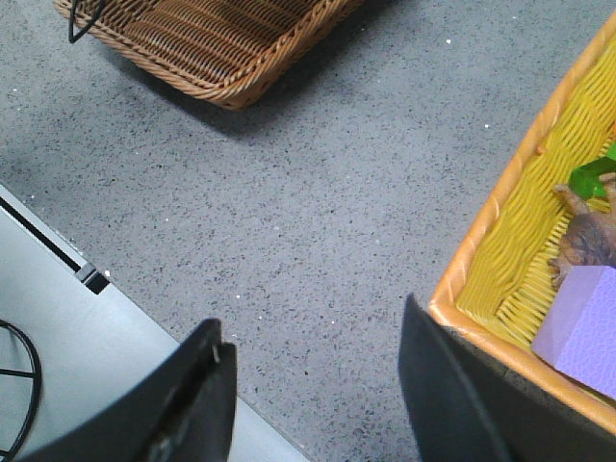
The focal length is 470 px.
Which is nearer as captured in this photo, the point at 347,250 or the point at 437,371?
the point at 437,371

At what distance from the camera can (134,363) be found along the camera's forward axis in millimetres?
1218

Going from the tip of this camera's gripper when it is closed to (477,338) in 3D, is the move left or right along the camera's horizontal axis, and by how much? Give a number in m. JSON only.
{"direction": "right", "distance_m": 0.087}

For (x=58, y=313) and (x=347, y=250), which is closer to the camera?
(x=347, y=250)

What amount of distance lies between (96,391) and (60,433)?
119 millimetres

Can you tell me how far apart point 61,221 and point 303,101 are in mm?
236

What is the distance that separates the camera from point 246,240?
374 mm

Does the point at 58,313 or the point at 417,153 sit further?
the point at 58,313

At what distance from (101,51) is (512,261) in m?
0.45

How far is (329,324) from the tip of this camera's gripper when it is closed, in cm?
22.2

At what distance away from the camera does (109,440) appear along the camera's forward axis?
0.07 m

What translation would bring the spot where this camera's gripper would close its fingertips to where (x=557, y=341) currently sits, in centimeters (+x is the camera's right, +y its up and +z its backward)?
(13.4, -3.4, -14.3)

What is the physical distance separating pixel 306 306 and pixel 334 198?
94 mm

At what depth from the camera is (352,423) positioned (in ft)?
0.99

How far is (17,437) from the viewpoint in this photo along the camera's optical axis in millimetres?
1134

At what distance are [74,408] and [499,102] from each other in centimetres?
119.6

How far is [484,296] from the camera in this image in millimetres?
298

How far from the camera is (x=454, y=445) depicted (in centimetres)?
7.9

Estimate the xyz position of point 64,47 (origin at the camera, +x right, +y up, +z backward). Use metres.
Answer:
(-0.258, 0.185, -0.514)

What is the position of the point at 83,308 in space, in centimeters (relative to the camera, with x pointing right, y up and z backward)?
(-60.8, -24.3, -131.1)

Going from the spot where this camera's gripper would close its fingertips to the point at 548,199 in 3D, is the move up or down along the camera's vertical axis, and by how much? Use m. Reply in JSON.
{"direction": "up", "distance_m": 0.046}

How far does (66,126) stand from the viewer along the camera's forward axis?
1.493ft

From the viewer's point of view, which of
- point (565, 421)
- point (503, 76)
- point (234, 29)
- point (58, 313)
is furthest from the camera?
point (58, 313)

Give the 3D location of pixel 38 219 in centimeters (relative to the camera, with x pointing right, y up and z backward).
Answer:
(-22.6, 0.0, -40.6)

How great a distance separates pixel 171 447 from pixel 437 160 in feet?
1.18

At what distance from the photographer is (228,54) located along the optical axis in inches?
18.19

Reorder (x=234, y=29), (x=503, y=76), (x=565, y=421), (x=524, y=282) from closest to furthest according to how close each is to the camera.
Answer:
(x=565, y=421)
(x=524, y=282)
(x=503, y=76)
(x=234, y=29)
